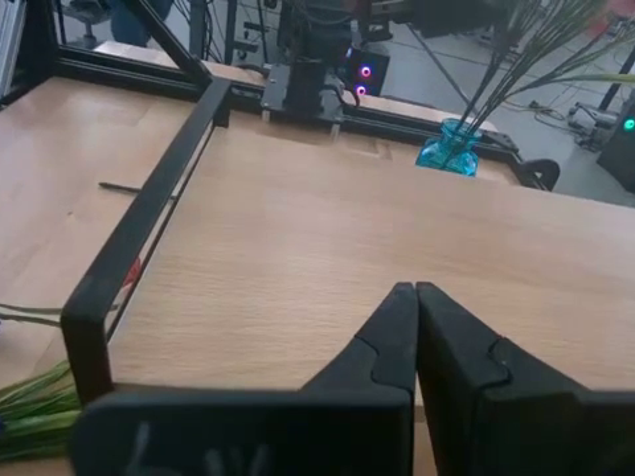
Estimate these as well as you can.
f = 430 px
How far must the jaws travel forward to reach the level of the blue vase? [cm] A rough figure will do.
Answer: 38
